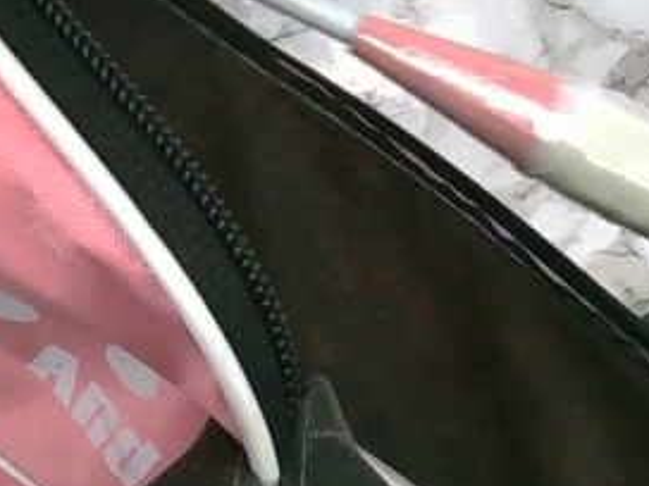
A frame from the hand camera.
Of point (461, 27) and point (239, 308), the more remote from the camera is point (461, 27).
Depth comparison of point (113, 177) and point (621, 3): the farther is point (621, 3).
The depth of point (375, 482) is 97 mm.
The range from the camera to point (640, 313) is 352 mm.
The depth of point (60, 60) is 101 mm.
